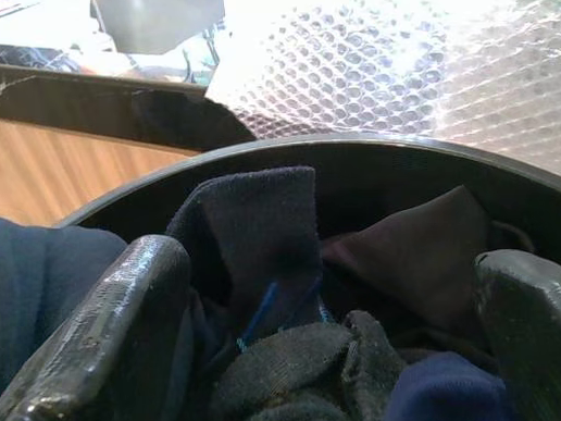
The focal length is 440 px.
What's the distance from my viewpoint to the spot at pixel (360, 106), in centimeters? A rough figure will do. It's 25 centimeters away.
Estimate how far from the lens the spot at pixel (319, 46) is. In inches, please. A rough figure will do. Around 10 inches.
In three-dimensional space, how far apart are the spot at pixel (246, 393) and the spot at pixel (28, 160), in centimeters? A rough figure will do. Just about 77 centimeters.
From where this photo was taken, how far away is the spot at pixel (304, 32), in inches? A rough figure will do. Around 10 inches.
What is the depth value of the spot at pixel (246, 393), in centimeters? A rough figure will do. Estimated at 13 centimeters.
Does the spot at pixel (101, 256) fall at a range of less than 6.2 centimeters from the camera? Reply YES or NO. NO
